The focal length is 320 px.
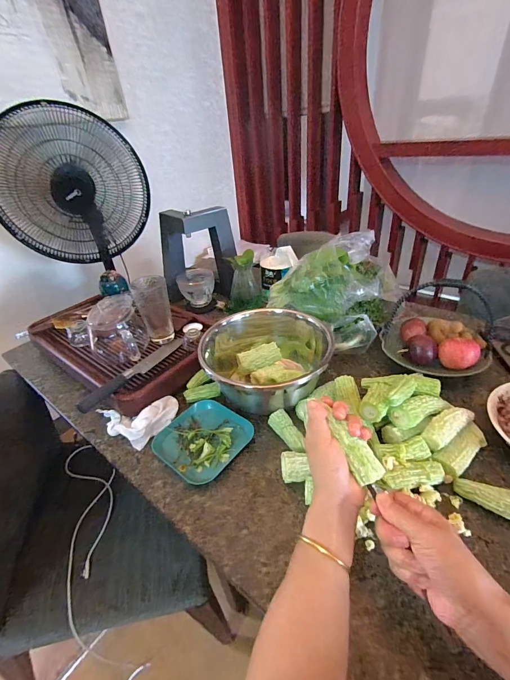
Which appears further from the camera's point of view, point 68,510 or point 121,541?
point 68,510

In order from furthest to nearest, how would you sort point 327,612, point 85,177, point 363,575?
point 85,177 → point 363,575 → point 327,612

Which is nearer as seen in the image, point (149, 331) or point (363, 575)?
point (363, 575)

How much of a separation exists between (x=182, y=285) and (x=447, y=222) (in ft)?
4.122

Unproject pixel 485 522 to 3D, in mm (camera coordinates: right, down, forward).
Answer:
(304, 240, 420)

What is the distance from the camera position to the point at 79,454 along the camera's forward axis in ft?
2.914

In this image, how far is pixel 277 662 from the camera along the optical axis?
0.954ft

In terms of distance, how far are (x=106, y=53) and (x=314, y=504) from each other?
1.578 meters

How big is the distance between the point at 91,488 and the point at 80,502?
0.054 m

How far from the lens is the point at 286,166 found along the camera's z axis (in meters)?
1.777

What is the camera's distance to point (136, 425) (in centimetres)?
57.2

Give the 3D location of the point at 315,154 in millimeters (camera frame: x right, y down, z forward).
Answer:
(301, -922, 1586)

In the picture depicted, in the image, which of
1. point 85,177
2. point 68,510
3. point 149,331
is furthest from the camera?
point 85,177

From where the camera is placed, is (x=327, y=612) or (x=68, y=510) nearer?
(x=327, y=612)

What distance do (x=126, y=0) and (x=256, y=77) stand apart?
624 mm

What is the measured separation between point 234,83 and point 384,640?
6.742 feet

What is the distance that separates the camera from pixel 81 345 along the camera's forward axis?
0.762m

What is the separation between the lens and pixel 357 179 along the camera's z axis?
154.0 centimetres

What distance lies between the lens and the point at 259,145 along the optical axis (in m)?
1.758

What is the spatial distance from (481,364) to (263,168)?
1630mm

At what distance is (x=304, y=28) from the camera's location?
4.549 feet

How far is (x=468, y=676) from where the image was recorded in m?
0.313

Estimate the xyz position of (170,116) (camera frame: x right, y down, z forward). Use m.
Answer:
(-0.389, -1.032, 1.476)
